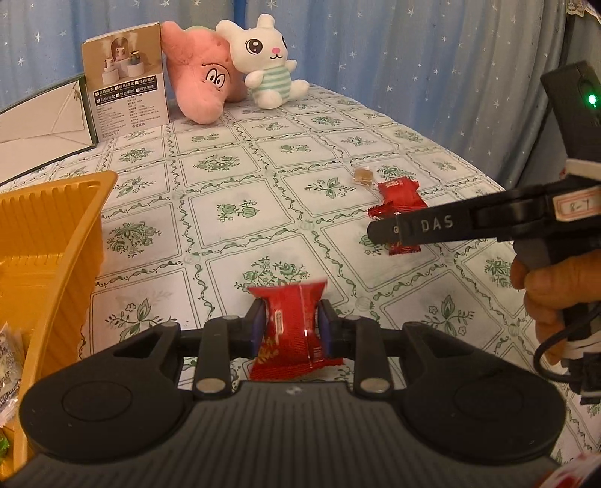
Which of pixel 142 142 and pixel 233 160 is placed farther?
pixel 142 142

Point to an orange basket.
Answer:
(49, 240)

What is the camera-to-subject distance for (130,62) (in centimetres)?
32.2

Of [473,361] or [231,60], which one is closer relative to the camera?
[473,361]

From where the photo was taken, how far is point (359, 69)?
70.6cm

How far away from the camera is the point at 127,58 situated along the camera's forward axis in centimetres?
31.5

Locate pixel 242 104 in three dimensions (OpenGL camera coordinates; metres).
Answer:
(-0.097, 0.255, -0.489)

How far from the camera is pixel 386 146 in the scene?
0.379 meters

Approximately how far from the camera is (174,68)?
390 millimetres

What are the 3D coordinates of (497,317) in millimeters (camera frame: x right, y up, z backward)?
(169, -66, -179)

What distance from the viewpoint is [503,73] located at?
0.684 m

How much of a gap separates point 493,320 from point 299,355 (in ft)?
0.545

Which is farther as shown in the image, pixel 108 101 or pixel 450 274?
pixel 108 101

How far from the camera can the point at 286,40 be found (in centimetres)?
56.5

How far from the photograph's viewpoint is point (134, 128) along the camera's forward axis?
39.6cm

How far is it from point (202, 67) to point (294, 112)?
18.4cm

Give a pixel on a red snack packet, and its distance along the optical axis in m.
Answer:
(290, 349), 0.130 m

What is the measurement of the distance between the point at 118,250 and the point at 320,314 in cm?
18.8

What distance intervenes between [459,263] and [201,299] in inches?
8.66
